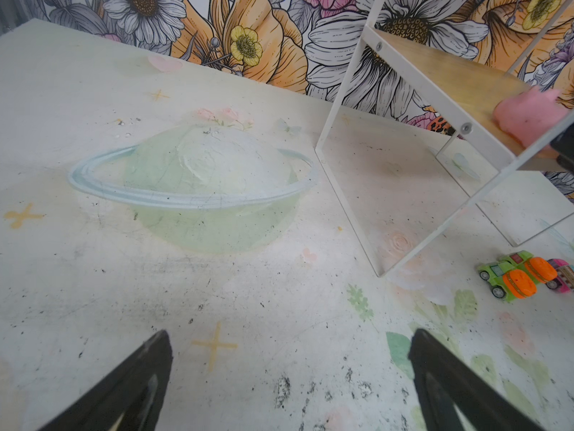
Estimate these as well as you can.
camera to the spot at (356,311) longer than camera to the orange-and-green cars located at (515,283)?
No
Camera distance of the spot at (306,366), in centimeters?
From the viewpoint of this photo, the spot at (306,366) is 19.6 cm away.
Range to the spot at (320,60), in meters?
Along the camera's viewing axis, the spot at (320,60) is 0.462 m out.
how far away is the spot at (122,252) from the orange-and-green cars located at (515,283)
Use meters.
The estimated distance from the spot at (122,252) to the orange-and-green cars located at (515,283) is 0.418 m.
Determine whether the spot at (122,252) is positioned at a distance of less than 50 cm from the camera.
Yes
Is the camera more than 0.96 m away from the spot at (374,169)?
No
